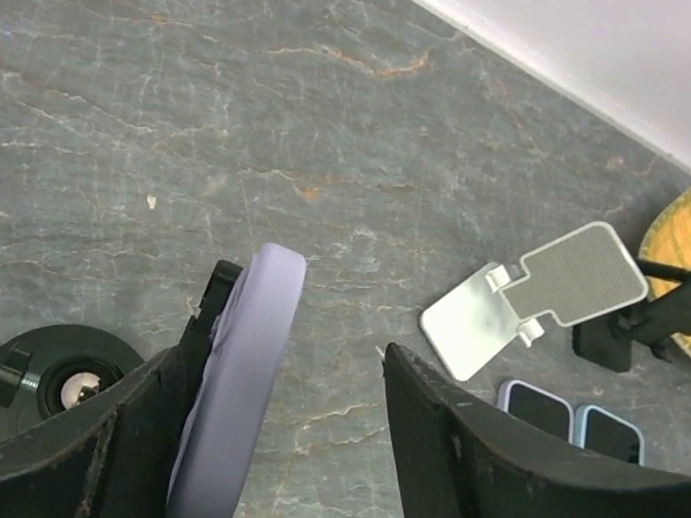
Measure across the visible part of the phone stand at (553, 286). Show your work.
True size: about 15.3 cm
Edge pixels: (431, 343), (628, 252)
Apparent size = sqrt((628 - 431)^2 + (343 - 252)^2) = 217 px
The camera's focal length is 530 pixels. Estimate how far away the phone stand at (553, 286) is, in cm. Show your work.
Distance from the camera = focal length * true size / apparent size = 530 * 15.3 / 217 = 37.4 cm
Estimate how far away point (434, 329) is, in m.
0.430
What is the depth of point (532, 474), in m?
0.061
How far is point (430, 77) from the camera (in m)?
0.520
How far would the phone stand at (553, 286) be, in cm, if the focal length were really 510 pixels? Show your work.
Distance from the camera = focal length * true size / apparent size = 510 * 15.3 / 217 = 36.0 cm
